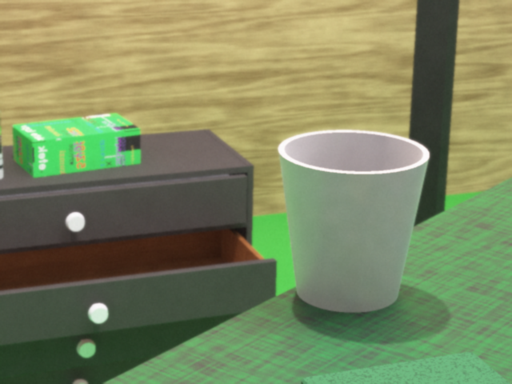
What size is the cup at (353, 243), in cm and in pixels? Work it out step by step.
True span ≈ 11.2 cm
Edges: (353, 130), (353, 312)
Span in pixels = 312 − 130 = 182 px
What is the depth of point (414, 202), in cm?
70.1
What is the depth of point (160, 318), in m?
1.828
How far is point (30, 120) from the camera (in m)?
2.851
